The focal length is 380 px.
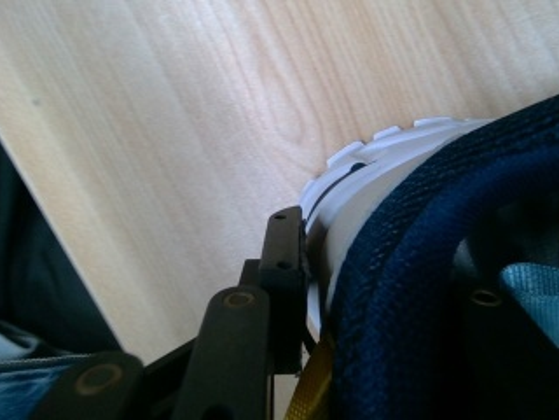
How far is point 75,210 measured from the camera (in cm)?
17.0

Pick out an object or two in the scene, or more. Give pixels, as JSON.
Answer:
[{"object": "sneaker", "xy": [496, 175]}]

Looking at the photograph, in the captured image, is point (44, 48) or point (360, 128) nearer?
point (360, 128)

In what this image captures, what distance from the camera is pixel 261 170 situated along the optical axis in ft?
0.48

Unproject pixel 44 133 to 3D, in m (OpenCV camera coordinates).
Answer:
(-0.098, -0.032, 0.166)

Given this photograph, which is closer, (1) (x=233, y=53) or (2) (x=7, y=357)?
(1) (x=233, y=53)

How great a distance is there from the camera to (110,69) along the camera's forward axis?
152mm

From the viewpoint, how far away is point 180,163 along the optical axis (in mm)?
153

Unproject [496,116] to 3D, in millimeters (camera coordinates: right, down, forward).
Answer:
(72, -31, 121)

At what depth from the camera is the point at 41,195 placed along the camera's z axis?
0.17 meters

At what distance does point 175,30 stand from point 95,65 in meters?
0.04

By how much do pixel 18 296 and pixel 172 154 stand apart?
182 mm

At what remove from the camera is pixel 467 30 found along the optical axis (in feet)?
0.39

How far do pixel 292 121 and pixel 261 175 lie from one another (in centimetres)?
2.4

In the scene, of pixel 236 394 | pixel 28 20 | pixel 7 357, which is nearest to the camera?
pixel 236 394

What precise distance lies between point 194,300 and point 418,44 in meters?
0.13

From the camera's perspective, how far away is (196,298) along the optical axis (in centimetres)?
16.4

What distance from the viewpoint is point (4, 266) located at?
256mm
